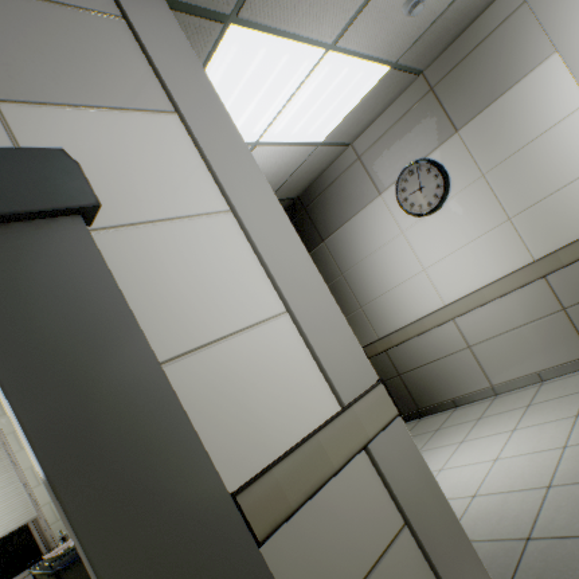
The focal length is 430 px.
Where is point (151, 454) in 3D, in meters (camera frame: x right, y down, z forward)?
(-0.38, 0.45, 1.12)

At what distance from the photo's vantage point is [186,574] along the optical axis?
103 cm

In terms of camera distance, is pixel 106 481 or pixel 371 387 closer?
pixel 106 481

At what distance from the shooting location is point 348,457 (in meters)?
1.59

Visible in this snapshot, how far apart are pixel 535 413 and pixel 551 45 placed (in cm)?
309

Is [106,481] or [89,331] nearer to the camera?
[106,481]

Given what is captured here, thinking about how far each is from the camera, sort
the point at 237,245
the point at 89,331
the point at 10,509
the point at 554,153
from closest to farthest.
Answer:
the point at 89,331, the point at 237,245, the point at 554,153, the point at 10,509

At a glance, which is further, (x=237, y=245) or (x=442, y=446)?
(x=442, y=446)

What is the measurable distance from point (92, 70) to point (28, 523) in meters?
5.34

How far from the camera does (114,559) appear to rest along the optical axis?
95 centimetres

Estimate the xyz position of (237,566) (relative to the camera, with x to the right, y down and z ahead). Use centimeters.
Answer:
(-15, 77, 111)

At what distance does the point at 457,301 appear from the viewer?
4.75 m

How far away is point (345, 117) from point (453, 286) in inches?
82.8

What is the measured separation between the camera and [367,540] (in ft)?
4.97

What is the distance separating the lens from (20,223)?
1222 mm

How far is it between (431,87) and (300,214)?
2109 mm

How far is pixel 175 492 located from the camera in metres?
1.11

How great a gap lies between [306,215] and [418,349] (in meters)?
2.26

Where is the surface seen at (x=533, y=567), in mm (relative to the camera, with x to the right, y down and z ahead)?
(1168, 1329, 1927)

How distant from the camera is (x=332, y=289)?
5.86 meters

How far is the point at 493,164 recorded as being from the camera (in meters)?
4.32

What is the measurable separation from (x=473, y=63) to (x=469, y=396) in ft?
11.1

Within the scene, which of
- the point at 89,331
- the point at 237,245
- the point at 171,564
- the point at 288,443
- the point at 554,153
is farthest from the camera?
the point at 554,153
